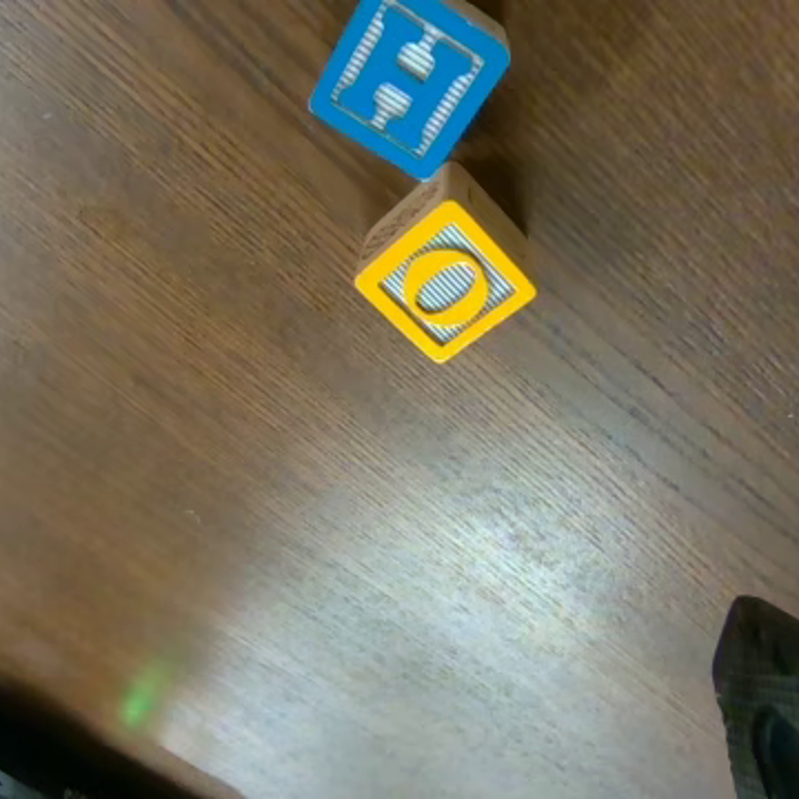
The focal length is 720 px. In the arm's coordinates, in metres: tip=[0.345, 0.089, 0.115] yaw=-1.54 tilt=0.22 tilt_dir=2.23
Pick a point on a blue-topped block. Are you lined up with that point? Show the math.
Blue-topped block: pixel (420, 58)
Going straight down, the gripper lands at: (383, 330)
Error right in the image ~ 0.003 m
Error up in the image ~ 0.060 m
Image right, in the arm's axes = (cos(yaw), sin(yaw)) = (cos(-1.54), sin(-1.54)) = (0.031, -1.000)
Image up, in the arm's axes = (-sin(yaw), cos(yaw)) = (1.000, 0.031)
Move = error right * image right + error up * image up = 0.003 * (0.031, -1.000) + 0.060 * (1.000, 0.031) = (0.060, -0.001) m
Target = tip + move = (0.345, 0.089) + (0.060, -0.001) = (0.405, 0.088) m
Length of the move = sqrt(0.060**2 + (-0.001)**2) = 0.060 m
Lined up (within 0.02 m)? 0.060 >= 0.02, so no
